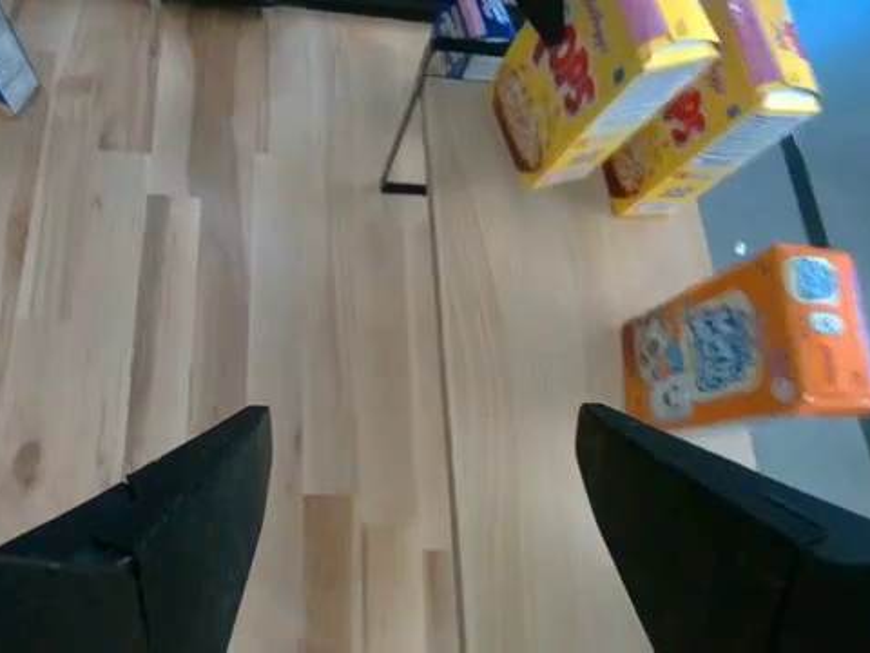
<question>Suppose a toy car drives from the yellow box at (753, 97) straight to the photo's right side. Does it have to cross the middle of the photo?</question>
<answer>No.</answer>
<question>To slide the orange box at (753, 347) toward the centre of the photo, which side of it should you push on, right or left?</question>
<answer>Right.</answer>
